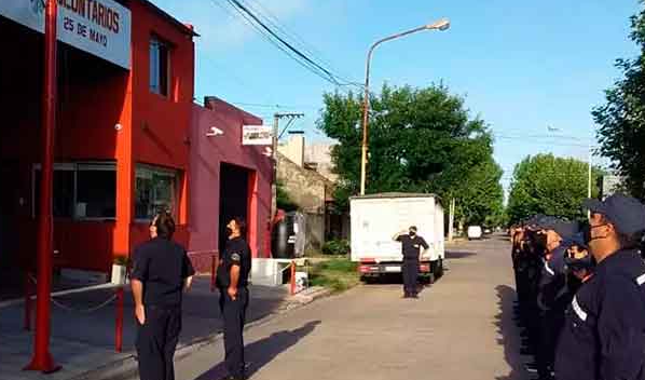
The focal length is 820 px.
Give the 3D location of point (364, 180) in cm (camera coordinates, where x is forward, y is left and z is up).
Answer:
(2879, -145, 32)

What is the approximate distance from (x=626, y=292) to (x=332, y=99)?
1345 inches

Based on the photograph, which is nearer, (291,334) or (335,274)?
(291,334)

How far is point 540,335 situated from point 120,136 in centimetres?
1183

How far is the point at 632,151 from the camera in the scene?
25.4m

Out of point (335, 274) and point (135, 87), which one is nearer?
point (135, 87)

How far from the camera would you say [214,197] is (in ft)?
77.4

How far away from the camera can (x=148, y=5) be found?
18681 mm

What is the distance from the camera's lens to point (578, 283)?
6.68 meters

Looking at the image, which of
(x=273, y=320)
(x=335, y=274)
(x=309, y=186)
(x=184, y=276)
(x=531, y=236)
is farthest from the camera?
(x=309, y=186)

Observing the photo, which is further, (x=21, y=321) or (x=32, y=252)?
(x=32, y=252)

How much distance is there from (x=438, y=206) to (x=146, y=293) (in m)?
19.8

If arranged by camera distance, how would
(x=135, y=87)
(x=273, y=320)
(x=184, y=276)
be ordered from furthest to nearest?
(x=135, y=87), (x=273, y=320), (x=184, y=276)

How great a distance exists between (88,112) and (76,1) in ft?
9.88

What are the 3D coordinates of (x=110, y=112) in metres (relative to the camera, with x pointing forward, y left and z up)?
(17.97, 4.71, 1.71)

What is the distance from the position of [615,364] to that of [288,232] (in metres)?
27.8

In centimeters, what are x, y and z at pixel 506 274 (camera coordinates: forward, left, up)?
(2923, -653, -301)

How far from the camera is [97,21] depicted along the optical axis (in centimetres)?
1643

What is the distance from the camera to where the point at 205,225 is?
22.9 meters

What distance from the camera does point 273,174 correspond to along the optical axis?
29596 millimetres

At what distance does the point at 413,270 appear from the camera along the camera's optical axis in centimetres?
1943

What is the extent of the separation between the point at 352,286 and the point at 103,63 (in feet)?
33.4

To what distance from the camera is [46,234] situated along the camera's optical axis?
27.6ft
